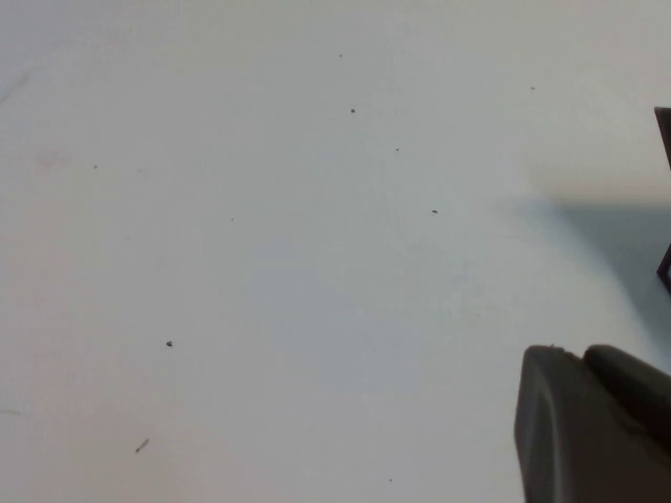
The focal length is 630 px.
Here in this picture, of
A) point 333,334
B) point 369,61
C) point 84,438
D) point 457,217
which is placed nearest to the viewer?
point 84,438

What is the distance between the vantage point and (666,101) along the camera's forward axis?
18.84 inches

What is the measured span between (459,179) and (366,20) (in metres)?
0.238

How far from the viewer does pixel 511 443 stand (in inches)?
9.71

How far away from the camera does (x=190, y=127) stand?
401 millimetres

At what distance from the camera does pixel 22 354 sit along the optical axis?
0.854 ft

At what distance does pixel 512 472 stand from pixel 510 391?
0.038 m

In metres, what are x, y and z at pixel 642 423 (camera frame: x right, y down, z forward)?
(0.042, 0.021, 0.086)

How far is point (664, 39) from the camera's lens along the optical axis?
571 mm

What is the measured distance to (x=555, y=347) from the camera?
0.284 metres

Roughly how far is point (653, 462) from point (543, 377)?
0.096ft

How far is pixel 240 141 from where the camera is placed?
0.393m

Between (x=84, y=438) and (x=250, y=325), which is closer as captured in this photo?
(x=84, y=438)

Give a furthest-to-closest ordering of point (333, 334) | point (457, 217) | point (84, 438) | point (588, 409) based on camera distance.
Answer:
point (457, 217), point (333, 334), point (84, 438), point (588, 409)

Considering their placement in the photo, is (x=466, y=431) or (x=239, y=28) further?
(x=239, y=28)

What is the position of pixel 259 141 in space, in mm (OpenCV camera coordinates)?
(-45, -77, 394)

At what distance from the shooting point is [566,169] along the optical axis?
0.398 m

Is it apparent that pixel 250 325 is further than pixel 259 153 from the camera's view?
No

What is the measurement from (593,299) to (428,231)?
8.8 cm

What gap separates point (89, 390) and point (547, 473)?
22.3cm

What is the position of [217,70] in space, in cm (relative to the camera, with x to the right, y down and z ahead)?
(-8.2, -14.1, 46.1)

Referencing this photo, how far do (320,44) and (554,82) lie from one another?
0.600 ft

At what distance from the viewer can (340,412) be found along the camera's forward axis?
25.1 cm
